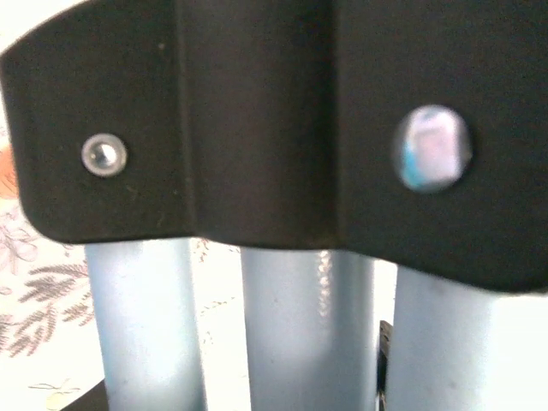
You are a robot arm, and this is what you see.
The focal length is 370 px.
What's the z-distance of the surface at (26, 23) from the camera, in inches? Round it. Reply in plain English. The surface at (26, 23) lies at roughly 8 inches from the camera.
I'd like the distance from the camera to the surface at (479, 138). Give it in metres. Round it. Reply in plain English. Measured from the camera, the surface at (479, 138) is 0.04 metres away.
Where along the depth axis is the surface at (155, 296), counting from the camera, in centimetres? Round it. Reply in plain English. The surface at (155, 296) sits 6 centimetres from the camera.
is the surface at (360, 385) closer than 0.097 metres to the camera Yes.
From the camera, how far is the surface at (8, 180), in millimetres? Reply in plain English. Relative to the camera, the surface at (8, 180) sits at a depth of 187 millimetres.
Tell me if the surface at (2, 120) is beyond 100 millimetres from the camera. Yes.
